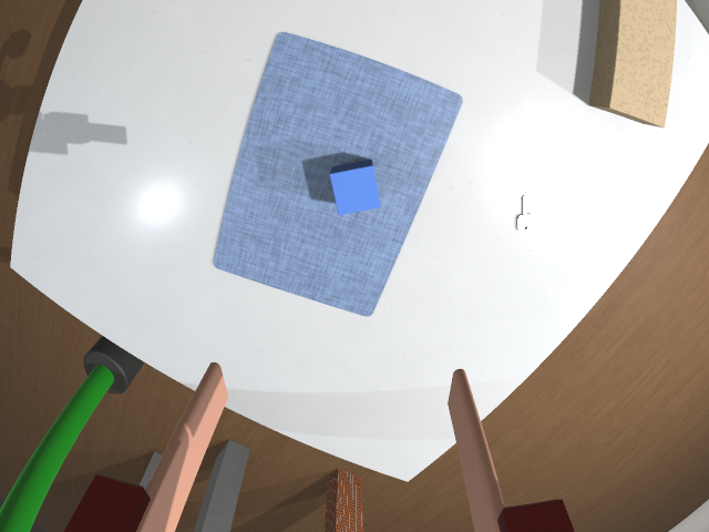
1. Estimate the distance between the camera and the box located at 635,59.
306 millimetres.
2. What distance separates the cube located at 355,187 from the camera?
378 millimetres.
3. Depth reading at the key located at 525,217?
431 millimetres.
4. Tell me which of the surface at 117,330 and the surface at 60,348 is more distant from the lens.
The surface at 60,348.
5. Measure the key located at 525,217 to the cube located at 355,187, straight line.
213 millimetres.
